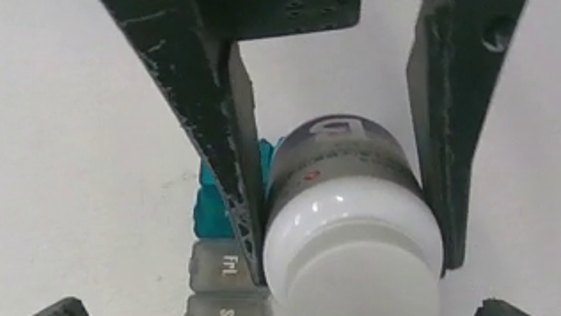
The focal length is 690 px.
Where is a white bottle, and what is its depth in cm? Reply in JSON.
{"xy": [352, 247], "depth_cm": 16.2}
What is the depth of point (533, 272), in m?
0.353
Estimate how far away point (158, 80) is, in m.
0.164
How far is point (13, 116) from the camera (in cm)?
42.1
